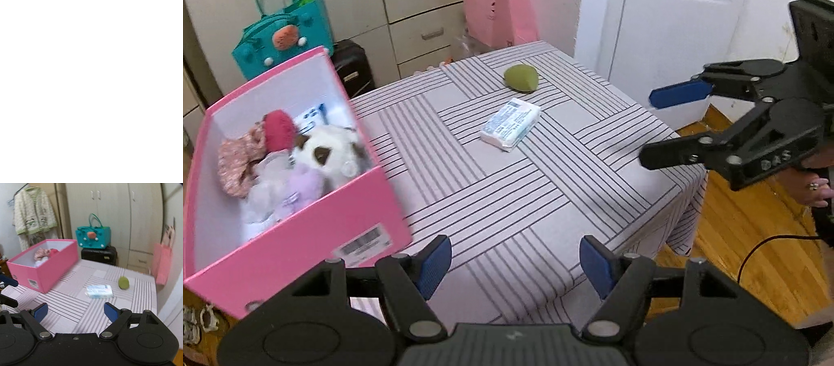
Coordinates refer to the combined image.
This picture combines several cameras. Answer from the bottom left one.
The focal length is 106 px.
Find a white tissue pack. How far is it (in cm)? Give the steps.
Location: (99, 291)
Edge pixels: (85, 292), (112, 291)
Span in the image = √((112 - 85)² + (292 - 291)²) = 27 px
Actual span ≈ 8.4 cm
Depth = focal length × actual span / span in the image = 106 × 8.4 / 27 = 33.0 cm
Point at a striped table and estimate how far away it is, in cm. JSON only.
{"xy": [71, 304], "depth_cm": 31.3}
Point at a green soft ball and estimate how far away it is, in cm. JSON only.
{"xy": [123, 283], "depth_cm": 33.2}
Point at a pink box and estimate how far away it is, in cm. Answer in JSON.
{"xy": [54, 269], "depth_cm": 38.4}
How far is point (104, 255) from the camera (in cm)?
94.8
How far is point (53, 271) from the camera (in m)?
0.380
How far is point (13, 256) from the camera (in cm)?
154.1
